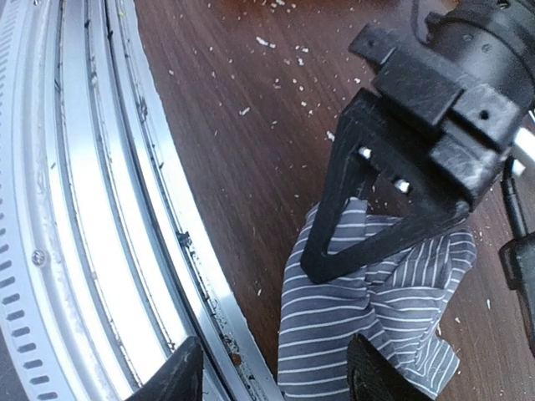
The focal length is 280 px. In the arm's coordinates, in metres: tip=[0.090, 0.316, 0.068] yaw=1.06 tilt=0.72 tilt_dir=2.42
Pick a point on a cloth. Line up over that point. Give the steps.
Cloth: pixel (393, 301)
Going straight down, the gripper lands at: (256, 326)
Gap right in the image ~ 0.072 m
Gap up in the image ~ 0.011 m
Image right, in the arm's axes = (cos(yaw), sin(yaw)) = (cos(1.06), sin(1.06)) = (0.489, 0.872)
Image up, in the arm's axes = (-sin(yaw), cos(yaw)) = (-0.872, 0.489)
Move = gap right * image right + gap up * image up = 0.072 * (0.489, 0.872) + 0.011 * (-0.872, 0.489) = (0.026, 0.068) m
Goal = tip + move = (0.090, 0.316) + (0.026, 0.068) = (0.116, 0.384) m
Distance to move = sqrt(0.026**2 + 0.068**2) = 0.073 m
Lined up before moving (within 0.02 m)? 0.073 >= 0.02, so no
